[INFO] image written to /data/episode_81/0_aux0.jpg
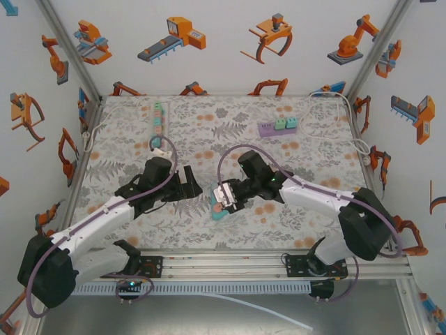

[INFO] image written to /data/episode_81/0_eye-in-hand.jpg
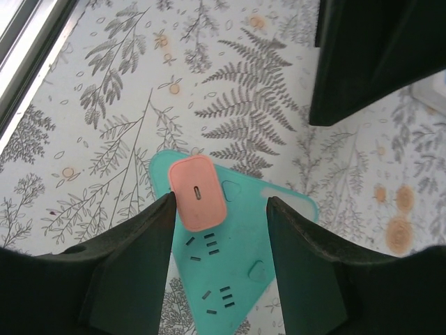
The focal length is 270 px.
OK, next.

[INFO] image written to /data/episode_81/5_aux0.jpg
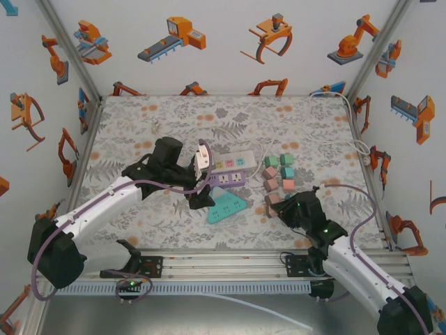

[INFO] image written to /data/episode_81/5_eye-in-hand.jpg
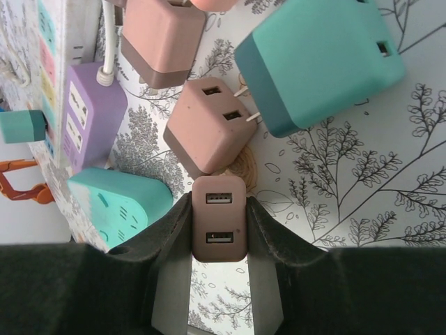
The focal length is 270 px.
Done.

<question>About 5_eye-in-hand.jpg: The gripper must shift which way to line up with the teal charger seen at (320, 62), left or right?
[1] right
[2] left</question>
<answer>[1]</answer>
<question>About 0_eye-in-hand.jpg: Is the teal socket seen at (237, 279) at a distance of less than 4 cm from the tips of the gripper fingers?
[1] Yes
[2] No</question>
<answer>[2]</answer>
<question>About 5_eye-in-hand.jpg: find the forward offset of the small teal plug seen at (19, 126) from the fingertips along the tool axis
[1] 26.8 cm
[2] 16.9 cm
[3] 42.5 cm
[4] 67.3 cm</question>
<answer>[2]</answer>
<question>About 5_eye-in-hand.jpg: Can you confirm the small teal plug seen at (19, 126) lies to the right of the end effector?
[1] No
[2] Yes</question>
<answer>[1]</answer>
